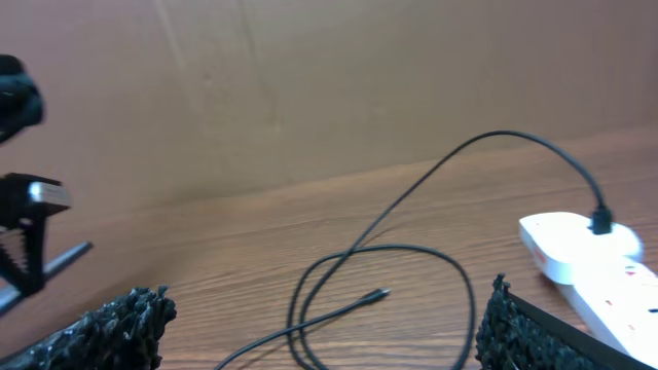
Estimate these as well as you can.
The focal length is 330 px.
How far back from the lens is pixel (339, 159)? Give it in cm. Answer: 63.4 cm
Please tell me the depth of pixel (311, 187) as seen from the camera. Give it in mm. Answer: 625 mm
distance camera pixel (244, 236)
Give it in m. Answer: 0.520 m
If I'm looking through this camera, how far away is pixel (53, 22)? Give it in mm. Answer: 586 mm
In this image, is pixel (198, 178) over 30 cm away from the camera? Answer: Yes
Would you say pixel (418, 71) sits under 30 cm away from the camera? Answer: No
